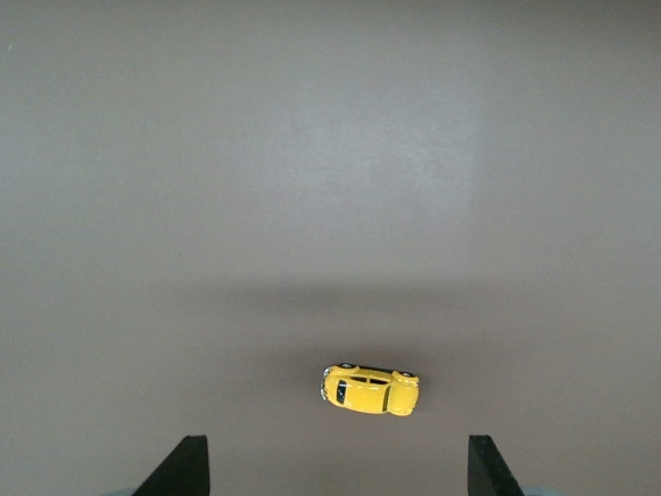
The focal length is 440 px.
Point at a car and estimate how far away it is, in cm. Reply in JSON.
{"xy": [370, 390], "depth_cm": 47.2}
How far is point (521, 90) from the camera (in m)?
0.463
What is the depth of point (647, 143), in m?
0.472
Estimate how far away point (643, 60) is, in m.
0.460
